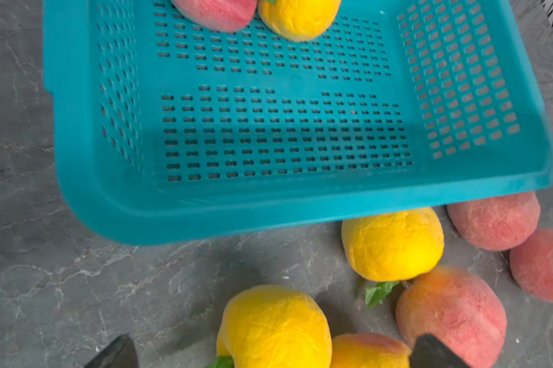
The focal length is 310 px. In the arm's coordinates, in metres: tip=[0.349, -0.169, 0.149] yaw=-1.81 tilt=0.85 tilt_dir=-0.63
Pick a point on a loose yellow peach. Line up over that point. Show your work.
Loose yellow peach: at (273, 358)
Where the gripper would land: (193, 306)
Offset right in the image ≈ 0.031 m
Offset up in the image ≈ -0.019 m
Image right, in the arm's axes = (cos(yaw), sin(yaw)) = (cos(-1.81), sin(-1.81)) = (-0.237, -0.972)
Image up, in the arm's axes = (-sin(yaw), cos(yaw)) = (0.972, -0.237)
Move = offset right × image right + offset up × image up = 0.031 × (-0.237, -0.972) + (-0.019) × (0.972, -0.237) = (-0.026, -0.026) m
Goal = tip + move = (0.349, -0.169) + (-0.026, -0.026) = (0.323, -0.195) m
Length of the move = √((-0.026)² + (-0.026)²) = 0.037 m
Already lined up (within 0.02 m)? 0.037 ≥ 0.02, so no
